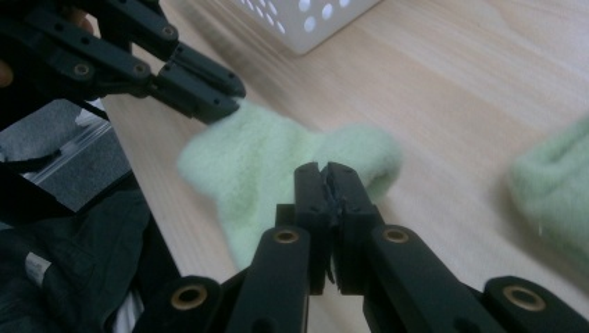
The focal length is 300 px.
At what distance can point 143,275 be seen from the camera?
0.854 feet

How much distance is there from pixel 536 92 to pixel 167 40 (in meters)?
0.195

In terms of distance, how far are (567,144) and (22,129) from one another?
6.030ft

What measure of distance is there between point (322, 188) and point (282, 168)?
5.3 cm

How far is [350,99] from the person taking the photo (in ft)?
0.625

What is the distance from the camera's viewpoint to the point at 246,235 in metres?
0.143

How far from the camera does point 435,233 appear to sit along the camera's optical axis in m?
0.141

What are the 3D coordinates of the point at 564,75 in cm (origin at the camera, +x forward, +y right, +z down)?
(15.9, 14.4, -4.8)

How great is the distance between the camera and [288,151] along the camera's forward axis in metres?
0.146

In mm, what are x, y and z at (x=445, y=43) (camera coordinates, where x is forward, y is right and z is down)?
(190, 96, -78)

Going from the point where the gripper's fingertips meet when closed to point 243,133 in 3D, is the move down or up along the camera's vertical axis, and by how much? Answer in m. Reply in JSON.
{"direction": "up", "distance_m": 0.023}

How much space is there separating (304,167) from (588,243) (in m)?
0.107

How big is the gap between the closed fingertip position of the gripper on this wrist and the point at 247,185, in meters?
0.042

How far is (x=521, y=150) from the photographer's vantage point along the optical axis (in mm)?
148

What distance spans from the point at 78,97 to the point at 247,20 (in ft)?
0.551

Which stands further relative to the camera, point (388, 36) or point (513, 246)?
point (388, 36)

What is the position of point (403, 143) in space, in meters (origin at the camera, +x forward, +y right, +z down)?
(0.167, 0.061, -0.013)

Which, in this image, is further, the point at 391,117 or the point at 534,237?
the point at 391,117

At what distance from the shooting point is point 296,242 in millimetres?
68

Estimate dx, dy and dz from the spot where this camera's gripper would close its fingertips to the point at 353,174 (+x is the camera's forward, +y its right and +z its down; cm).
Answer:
(-1.6, 1.0, -0.4)

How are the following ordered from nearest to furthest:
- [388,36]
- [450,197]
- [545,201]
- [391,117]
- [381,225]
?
[381,225], [545,201], [450,197], [391,117], [388,36]

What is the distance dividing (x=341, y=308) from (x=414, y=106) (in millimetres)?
118

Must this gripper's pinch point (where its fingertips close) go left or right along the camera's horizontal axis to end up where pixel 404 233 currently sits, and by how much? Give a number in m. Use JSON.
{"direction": "right", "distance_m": 0.017}

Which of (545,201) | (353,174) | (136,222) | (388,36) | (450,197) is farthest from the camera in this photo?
(136,222)

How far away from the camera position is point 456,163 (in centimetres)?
15.4

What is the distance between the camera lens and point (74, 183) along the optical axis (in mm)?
1119

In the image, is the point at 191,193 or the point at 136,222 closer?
the point at 191,193
